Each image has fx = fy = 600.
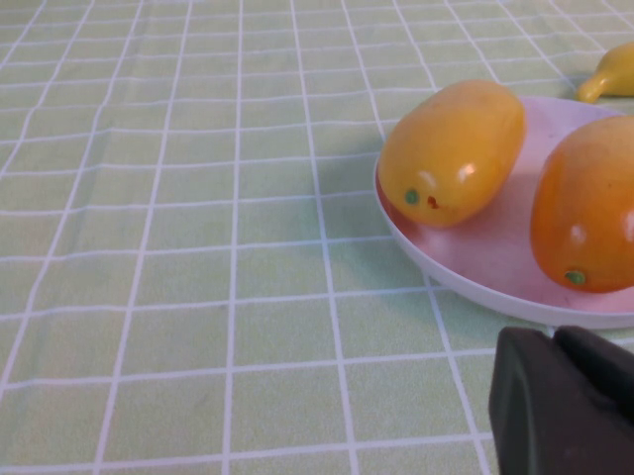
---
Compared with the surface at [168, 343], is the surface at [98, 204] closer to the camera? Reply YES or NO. NO
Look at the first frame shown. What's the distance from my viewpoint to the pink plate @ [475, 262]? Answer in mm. From the lens, the pink plate @ [475, 262] is about 295 mm away.
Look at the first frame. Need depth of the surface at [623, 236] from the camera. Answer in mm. The camera is separated from the surface at [623, 236] by 231 mm.
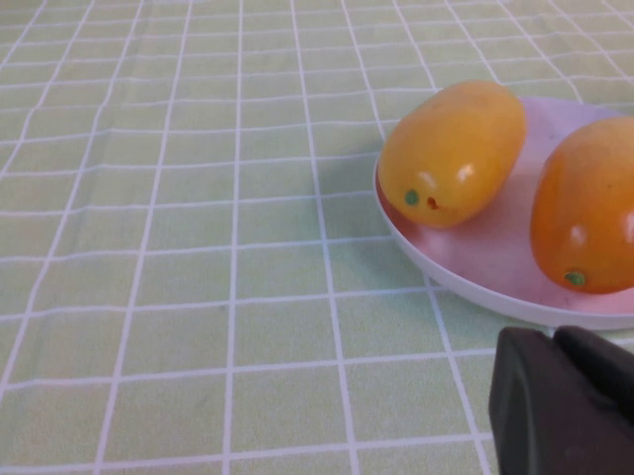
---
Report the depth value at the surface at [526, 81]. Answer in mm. In camera coordinates, the surface at [526, 81] has a depth of 443 mm.
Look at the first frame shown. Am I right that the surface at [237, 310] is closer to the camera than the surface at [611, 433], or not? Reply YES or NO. NO
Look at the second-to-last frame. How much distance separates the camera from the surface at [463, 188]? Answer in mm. The z-distance from the camera to the surface at [463, 188] is 265 mm.
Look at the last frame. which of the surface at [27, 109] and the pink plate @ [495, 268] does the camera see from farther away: Out of the surface at [27, 109] and the pink plate @ [495, 268], the one further from the camera is the surface at [27, 109].
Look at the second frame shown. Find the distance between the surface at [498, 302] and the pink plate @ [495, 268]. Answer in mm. Between the surface at [498, 302] and the pink plate @ [495, 268], the distance is 45 mm.
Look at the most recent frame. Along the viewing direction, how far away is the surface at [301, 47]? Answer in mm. The picture puts the surface at [301, 47] at a depth of 494 mm.
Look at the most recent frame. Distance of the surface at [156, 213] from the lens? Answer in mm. The surface at [156, 213] has a depth from the camera of 337 mm.
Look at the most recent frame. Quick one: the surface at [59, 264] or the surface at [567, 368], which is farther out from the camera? Of the surface at [567, 368] and the surface at [59, 264], the more remote from the camera is the surface at [59, 264].
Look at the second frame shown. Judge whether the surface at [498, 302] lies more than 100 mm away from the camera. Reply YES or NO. YES
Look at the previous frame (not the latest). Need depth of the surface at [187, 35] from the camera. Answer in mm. The z-distance from the camera to the surface at [187, 35] is 514 mm.
